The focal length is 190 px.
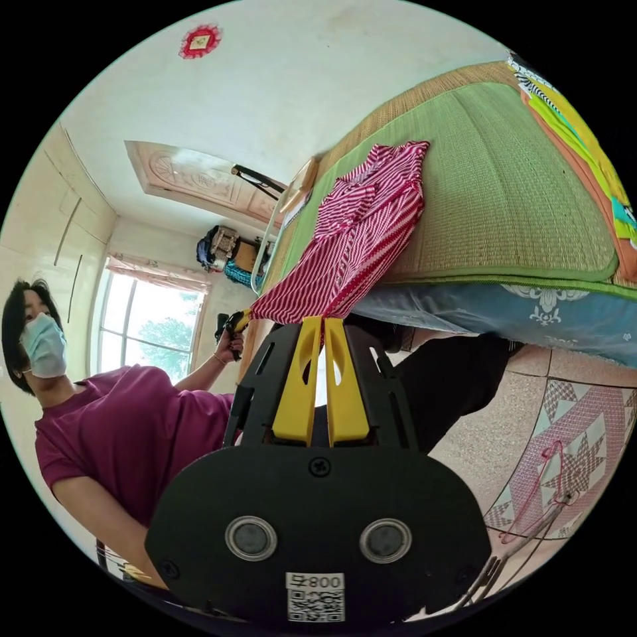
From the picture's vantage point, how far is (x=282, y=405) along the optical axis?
0.224 ft

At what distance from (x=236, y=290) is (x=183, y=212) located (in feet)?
5.533

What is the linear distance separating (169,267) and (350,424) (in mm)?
3704

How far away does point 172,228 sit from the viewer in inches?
93.51

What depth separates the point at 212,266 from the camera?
2562mm

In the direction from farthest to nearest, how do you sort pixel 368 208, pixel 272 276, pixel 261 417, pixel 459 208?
1. pixel 272 276
2. pixel 368 208
3. pixel 459 208
4. pixel 261 417

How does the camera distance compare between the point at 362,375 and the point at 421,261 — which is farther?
the point at 421,261

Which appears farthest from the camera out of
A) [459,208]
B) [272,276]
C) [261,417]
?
[272,276]

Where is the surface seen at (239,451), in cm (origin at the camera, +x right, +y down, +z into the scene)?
(-2.5, 3.9, 4.6)

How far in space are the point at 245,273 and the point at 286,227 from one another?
5.958 ft

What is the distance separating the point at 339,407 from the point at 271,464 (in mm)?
34

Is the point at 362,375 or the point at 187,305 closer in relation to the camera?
the point at 362,375

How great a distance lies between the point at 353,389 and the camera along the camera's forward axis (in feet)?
0.245

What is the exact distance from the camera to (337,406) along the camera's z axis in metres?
0.069

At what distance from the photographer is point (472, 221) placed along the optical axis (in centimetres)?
22.0

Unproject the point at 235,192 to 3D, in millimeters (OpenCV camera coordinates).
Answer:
(-975, -1468, 1653)

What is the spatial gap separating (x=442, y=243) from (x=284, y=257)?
0.900 m

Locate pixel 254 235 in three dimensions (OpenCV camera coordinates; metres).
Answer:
(-0.997, -1.305, 2.459)

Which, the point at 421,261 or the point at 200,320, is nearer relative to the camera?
the point at 421,261

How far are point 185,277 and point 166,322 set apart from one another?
91.0 cm

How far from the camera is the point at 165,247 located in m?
2.382

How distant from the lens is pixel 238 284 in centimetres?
329.6

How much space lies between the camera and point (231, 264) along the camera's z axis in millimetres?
2533
